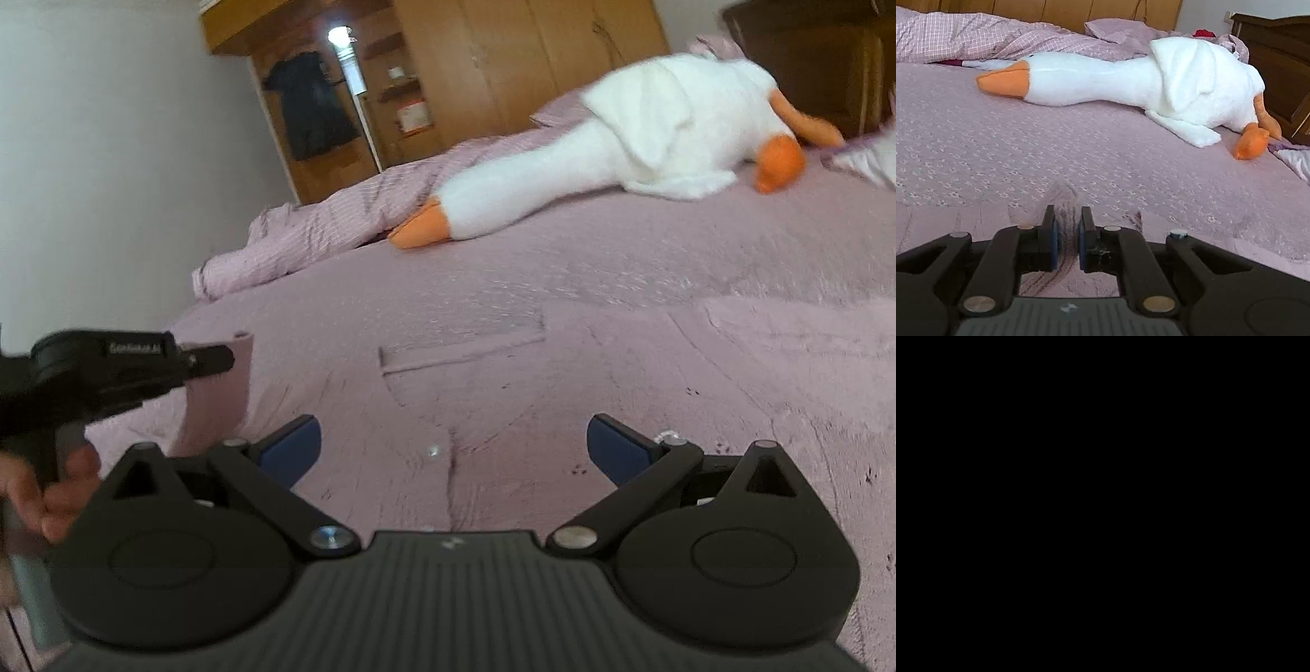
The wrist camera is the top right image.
How much distance separates the camera from the bed at (908, 132) (inches)? It's about 16.1 inches away.
What's farther from the viewpoint: pixel (972, 259) or pixel (989, 4)? Pixel (989, 4).
Is pixel (1246, 298) in front of pixel (981, 134), as seen from the camera? yep
